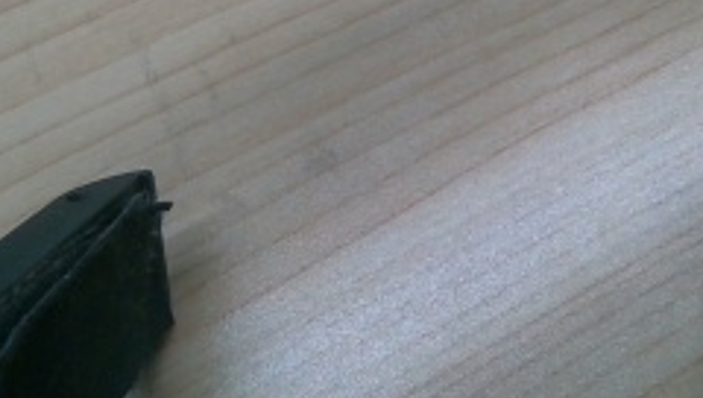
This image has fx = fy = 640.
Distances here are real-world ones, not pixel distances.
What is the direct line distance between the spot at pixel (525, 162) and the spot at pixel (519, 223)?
1.1 cm
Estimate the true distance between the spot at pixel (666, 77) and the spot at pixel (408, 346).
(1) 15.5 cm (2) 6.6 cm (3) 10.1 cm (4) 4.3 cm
2
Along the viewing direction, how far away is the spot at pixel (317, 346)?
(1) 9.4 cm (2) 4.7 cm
1
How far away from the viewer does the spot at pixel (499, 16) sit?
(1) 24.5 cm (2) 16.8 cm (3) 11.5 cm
3
